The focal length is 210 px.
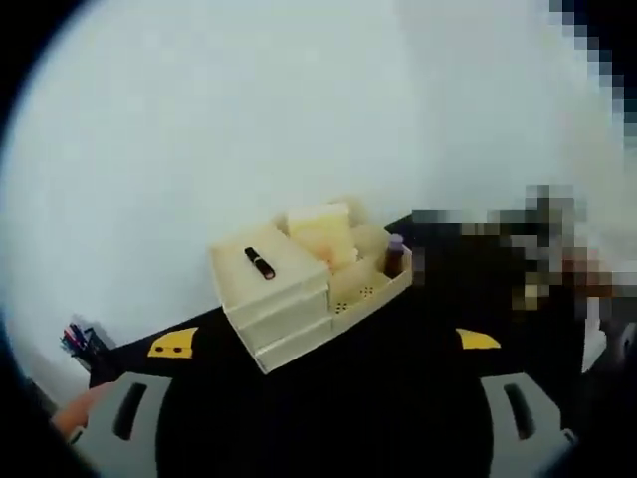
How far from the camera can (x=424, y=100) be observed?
544 millimetres

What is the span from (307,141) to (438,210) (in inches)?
21.90

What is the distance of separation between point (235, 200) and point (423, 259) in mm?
449

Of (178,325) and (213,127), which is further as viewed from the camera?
(178,325)

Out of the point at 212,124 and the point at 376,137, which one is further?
the point at 376,137

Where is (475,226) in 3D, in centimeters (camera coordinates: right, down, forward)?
(52.9, -4.4, 59.6)

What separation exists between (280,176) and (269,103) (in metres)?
0.152

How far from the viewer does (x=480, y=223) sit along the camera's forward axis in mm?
576

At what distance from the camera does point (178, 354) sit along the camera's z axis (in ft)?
0.227

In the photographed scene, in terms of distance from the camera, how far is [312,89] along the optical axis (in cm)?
36.6

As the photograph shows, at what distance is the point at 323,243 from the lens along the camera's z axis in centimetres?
39.4

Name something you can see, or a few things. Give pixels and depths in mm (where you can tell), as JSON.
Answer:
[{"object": "pens", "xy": [79, 338]}, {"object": "small dark tube", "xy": [258, 262], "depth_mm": 299}, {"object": "black table", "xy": [397, 399], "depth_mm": 207}, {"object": "bottle", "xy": [395, 254], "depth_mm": 378}]

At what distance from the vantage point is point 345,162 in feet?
1.592

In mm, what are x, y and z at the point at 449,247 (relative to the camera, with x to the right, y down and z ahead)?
(354, 23, 516)

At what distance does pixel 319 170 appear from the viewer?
0.451 meters

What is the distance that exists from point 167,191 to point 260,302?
0.837 feet

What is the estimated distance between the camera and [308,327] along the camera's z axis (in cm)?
27.9

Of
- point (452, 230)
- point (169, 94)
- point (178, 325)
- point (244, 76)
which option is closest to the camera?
point (169, 94)
